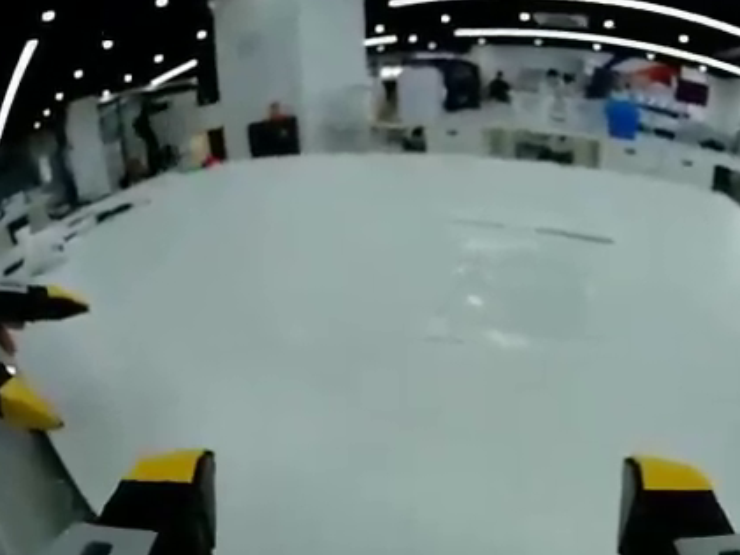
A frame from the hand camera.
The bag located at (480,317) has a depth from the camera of 13 inches.
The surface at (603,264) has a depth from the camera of 16 inches.
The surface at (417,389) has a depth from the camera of 10 inches.
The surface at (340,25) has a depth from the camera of 100 inches.
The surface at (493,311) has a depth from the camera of 14 inches.
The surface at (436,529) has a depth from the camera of 6 inches.
